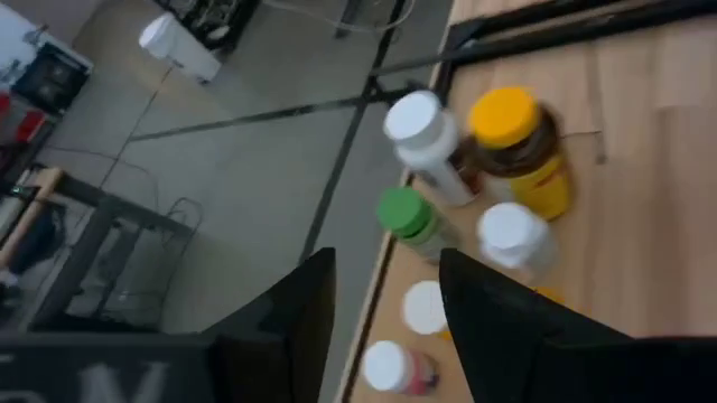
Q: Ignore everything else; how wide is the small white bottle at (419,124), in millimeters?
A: That'd be about 53mm.
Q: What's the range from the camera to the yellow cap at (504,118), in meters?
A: Roughly 0.264m from the viewpoint.
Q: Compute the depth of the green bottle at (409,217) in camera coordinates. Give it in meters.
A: Depth: 0.318m.
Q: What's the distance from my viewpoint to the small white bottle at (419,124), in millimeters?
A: 314mm, roughly.
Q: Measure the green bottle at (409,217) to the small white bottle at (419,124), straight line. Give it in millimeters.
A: About 81mm apart.
